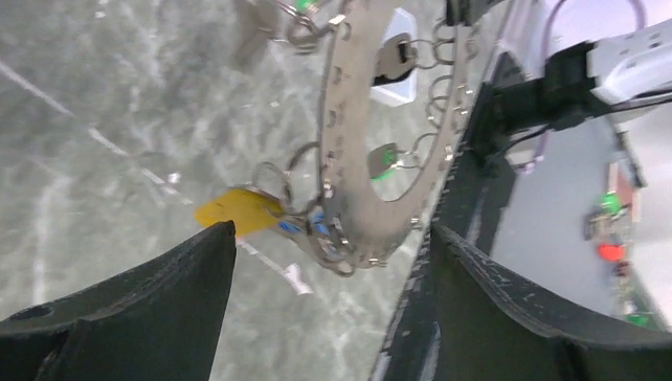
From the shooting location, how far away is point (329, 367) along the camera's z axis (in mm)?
400

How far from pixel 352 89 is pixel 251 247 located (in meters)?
0.25

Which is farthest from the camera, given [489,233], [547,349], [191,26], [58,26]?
[489,233]

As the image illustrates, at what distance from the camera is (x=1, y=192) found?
0.27 m

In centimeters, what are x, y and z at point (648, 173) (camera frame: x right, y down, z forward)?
(83.9, -4.6, 117.6)

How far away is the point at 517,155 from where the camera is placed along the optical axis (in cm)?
65.0

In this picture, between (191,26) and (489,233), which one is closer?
(191,26)

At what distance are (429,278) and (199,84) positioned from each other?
12.29 inches

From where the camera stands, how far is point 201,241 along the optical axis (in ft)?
0.41

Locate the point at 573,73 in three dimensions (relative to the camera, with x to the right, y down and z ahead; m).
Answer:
(0.278, -0.137, 0.515)

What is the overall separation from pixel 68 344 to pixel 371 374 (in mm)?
403

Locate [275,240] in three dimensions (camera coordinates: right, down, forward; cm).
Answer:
(-5.0, 4.1, 38.0)

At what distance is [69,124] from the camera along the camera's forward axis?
29.2 centimetres

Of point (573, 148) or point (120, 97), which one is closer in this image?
point (120, 97)

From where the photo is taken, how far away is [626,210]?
86.3cm

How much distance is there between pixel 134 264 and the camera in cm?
30.8

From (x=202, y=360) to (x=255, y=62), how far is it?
1.012 ft

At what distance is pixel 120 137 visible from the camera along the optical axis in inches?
12.22

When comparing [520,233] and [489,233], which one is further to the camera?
[520,233]

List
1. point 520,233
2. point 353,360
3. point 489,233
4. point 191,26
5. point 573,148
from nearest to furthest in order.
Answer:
point 191,26 < point 353,360 < point 489,233 < point 520,233 < point 573,148

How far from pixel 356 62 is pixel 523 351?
0.10m

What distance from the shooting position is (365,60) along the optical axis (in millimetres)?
141

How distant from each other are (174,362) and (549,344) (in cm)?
7.8
